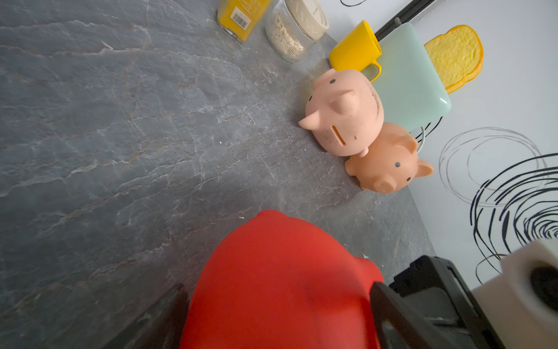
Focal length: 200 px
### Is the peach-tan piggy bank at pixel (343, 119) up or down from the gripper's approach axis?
Up.

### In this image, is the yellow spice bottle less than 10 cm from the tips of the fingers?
No.

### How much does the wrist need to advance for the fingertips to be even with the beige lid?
Approximately 27.7 cm.

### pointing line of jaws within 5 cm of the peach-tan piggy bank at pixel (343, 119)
No.

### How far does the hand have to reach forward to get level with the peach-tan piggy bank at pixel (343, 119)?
Approximately 19.4 cm.

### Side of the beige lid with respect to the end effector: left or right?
Right.

